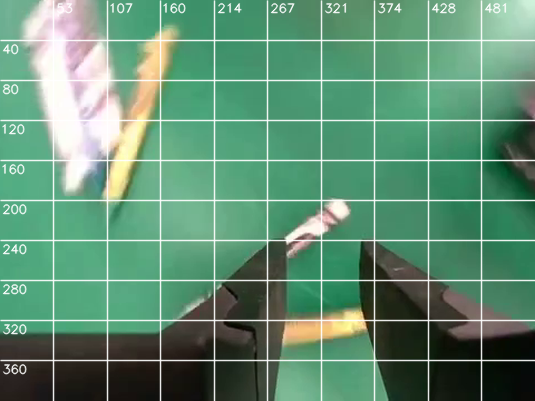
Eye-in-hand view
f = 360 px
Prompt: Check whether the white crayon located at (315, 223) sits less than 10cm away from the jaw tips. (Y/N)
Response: Y

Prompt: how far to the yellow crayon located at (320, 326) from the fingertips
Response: around 6.1cm

